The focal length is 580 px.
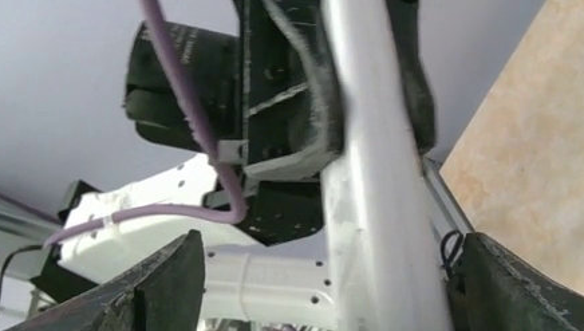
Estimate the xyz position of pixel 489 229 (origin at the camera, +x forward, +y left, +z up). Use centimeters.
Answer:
(63.0, -22.1, -7.2)

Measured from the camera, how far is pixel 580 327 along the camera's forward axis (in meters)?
0.082

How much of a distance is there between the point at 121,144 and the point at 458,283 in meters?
0.457

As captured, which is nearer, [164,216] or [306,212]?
[306,212]

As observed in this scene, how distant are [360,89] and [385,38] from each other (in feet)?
0.070

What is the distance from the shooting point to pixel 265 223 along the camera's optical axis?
0.361 metres

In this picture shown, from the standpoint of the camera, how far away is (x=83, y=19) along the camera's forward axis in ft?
2.267

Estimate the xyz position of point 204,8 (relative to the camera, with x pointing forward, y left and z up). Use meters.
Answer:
(0.694, 0.101, 0.184)

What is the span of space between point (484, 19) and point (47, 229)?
0.638 meters

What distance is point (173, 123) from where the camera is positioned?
31.5 centimetres

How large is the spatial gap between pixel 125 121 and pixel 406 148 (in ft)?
2.186

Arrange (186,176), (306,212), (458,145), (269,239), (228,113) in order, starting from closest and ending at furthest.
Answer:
(228,113), (306,212), (269,239), (186,176), (458,145)

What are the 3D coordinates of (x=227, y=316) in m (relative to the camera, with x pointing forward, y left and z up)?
(0.529, 0.057, -0.136)

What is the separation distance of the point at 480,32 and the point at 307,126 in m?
0.630

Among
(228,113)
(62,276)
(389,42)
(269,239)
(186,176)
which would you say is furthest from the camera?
(62,276)

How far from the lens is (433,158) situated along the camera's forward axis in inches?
32.19

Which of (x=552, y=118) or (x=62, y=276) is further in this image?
(x=552, y=118)

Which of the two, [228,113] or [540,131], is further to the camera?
[540,131]

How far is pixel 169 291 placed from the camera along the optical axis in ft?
0.385

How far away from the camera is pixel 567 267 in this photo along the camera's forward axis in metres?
0.506

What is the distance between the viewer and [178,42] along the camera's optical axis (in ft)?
0.988

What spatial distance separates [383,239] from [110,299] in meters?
0.054

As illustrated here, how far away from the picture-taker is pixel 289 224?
35.8 centimetres
